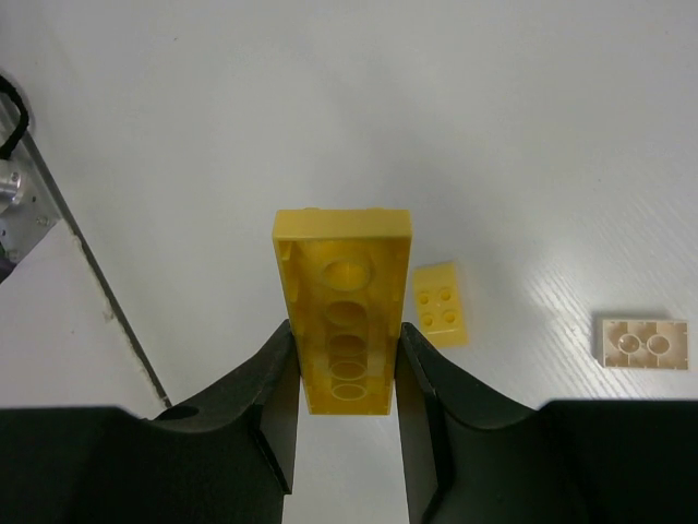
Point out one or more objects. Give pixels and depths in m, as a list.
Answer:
- tan brick (641, 342): 0.267 m
- small yellow brick (442, 304): 0.309 m
- long yellow brick (344, 306): 0.117 m

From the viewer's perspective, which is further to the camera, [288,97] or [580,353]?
[288,97]

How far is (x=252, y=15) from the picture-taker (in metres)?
0.384

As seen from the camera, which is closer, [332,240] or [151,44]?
[332,240]

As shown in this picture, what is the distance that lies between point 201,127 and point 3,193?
24.9cm

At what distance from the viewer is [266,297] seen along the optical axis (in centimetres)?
37.8

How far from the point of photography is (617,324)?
10.71 inches

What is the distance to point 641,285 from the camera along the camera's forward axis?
0.284m

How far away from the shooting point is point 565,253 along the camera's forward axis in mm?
300

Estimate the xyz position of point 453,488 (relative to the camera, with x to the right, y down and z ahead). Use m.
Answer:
(0.015, 0.034, 0.066)

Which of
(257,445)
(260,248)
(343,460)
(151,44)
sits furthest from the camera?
(151,44)

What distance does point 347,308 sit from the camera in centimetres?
11.7

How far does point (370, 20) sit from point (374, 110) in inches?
2.97

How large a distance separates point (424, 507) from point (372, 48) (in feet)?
1.131

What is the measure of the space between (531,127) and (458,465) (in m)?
0.299

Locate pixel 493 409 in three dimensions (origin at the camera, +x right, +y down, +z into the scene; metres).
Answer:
(0.023, 0.024, 0.073)

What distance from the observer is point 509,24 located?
312 mm

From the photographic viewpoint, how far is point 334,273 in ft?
0.353
